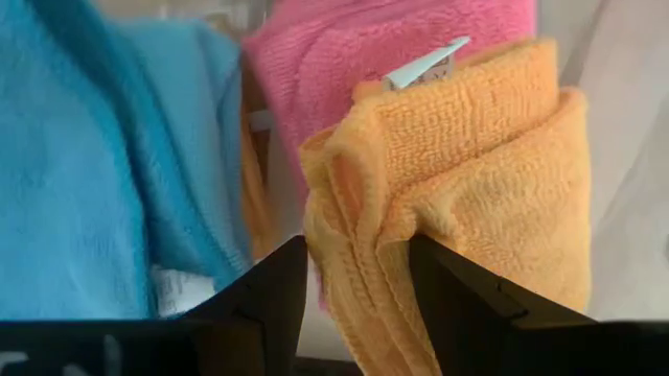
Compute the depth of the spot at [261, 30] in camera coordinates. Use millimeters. The depth is 141 mm.
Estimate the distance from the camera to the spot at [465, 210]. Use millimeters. Approximately 104 mm.
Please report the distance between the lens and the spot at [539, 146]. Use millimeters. The depth is 105 mm.
